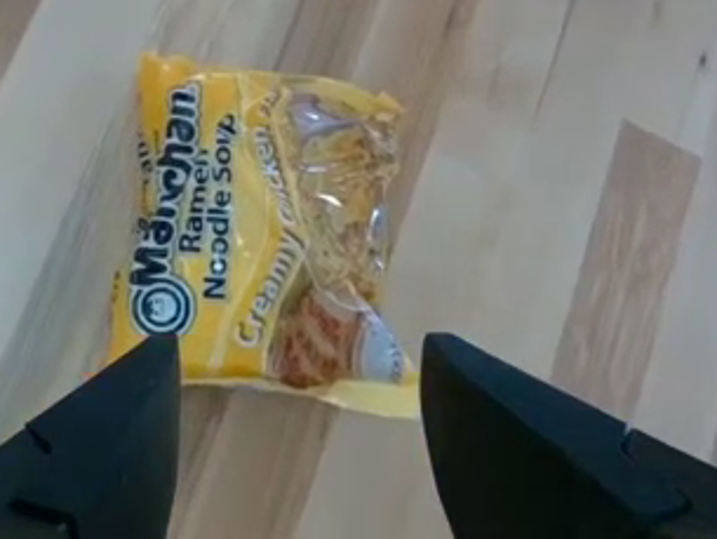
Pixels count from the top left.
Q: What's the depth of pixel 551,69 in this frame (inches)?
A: ~14.7 in
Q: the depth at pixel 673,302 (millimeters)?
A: ~384 mm
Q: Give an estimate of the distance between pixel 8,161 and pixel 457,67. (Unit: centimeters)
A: ~20.2 cm
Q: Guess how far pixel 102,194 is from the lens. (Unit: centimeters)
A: ~29.0 cm
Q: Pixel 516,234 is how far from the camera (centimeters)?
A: ~35.7 cm
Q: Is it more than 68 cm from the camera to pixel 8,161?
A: nope
